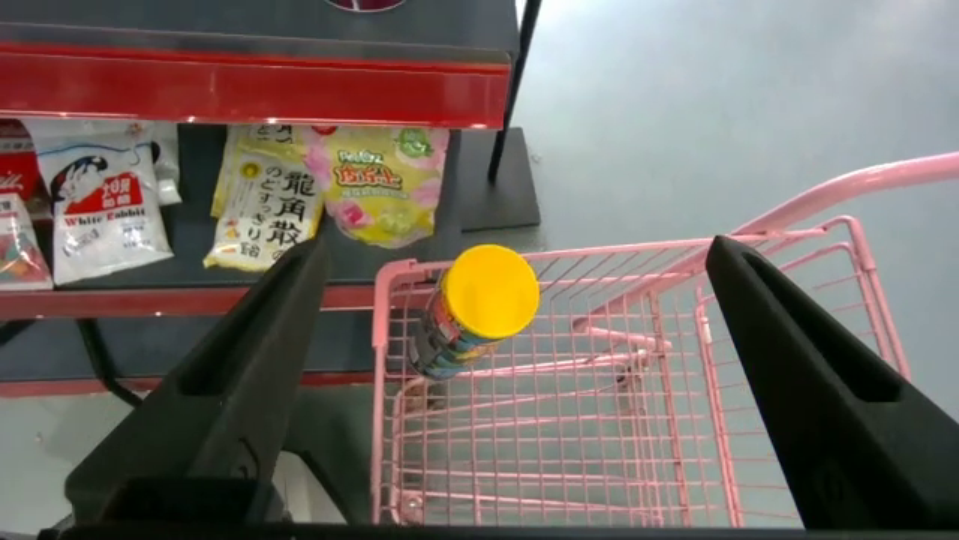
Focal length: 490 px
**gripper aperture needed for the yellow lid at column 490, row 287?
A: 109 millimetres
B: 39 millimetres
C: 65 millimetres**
C

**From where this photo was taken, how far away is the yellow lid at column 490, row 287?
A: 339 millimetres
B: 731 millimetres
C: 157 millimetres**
A

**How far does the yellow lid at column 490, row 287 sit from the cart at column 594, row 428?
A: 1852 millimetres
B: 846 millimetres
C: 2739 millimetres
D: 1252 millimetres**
B

